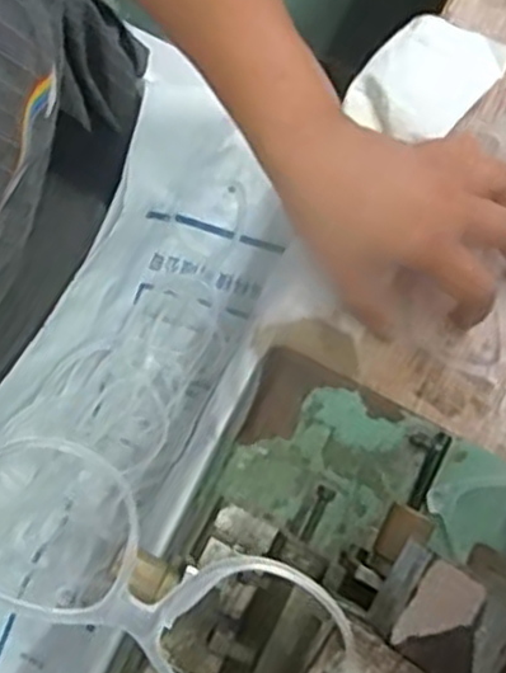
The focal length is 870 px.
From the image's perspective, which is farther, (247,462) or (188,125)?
(188,125)

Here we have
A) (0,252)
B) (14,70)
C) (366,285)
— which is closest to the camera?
(14,70)

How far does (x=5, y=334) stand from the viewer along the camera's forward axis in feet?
1.638

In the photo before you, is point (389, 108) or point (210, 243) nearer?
point (389, 108)

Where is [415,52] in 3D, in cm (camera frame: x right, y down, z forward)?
(9.3, -16.3, 49.7)

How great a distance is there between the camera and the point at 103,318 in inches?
22.90

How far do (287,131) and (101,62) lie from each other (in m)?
0.191

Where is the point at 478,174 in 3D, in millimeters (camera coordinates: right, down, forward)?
(111, -82, 445)

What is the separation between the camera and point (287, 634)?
336 millimetres

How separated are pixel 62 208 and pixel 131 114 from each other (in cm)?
9.6

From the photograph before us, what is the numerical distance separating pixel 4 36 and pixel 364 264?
213 mm

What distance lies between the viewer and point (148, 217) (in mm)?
571

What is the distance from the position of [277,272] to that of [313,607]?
191 millimetres

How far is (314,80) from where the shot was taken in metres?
0.408

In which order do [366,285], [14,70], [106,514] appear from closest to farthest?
[14,70] → [366,285] → [106,514]

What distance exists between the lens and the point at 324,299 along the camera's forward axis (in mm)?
472

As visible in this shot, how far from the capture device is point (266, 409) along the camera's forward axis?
1.385 ft

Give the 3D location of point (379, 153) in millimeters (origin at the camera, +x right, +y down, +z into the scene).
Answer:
(61, -90, 428)

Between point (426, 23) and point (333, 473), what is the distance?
0.262 m

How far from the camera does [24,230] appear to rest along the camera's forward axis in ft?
1.363

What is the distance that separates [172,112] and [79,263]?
12.3 centimetres

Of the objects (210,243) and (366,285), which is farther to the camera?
(210,243)

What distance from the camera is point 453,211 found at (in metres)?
0.435
